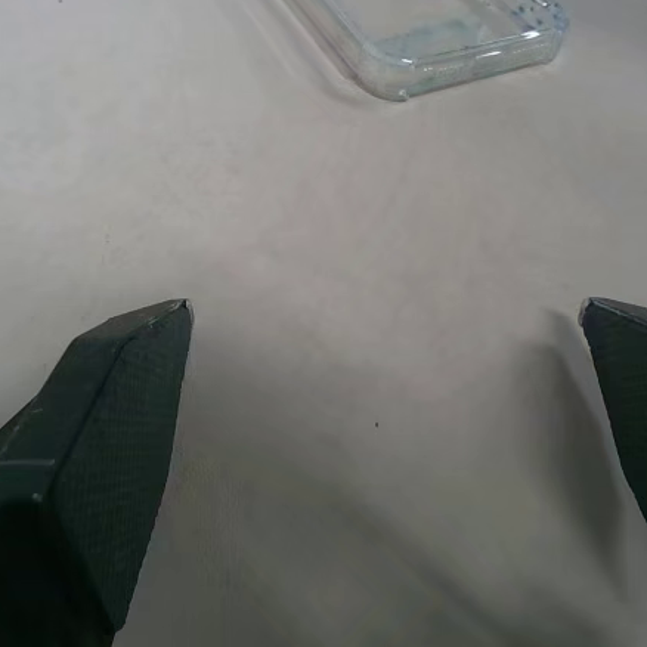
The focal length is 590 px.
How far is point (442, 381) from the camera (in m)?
0.105
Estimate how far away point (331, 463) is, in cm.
9.5
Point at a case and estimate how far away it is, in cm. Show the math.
Pixel: (415, 14)
Edges: (307, 19), (566, 19)
Size in the image = 566 - 307 = 259 px
Physical size ≈ 7.3 cm
Depth = focal length × physical size / size in the image = 590 × 7.3 / 259 = 16.6 cm
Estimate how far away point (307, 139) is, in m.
0.135
